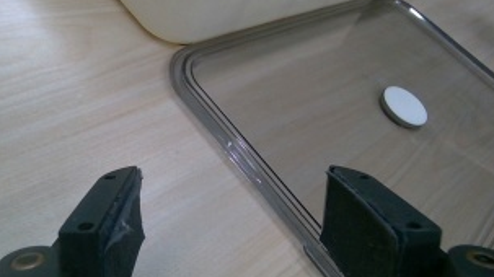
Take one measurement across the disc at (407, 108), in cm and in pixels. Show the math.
True size ~ 3.7 cm
Edges: (380, 95), (427, 119)
Size in pixels = sqrt((427 - 380)**2 + (119 - 95)**2) = 53 px
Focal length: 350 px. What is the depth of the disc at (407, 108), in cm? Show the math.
Distance from the camera = focal length * true size / size in pixels = 350 * 3.7 / 53 = 24.4 cm
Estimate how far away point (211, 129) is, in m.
0.188
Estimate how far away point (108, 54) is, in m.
0.193
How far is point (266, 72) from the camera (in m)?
0.228
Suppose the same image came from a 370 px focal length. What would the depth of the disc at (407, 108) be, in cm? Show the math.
Distance from the camera = focal length * true size / size in pixels = 370 * 3.7 / 53 = 25.8 cm
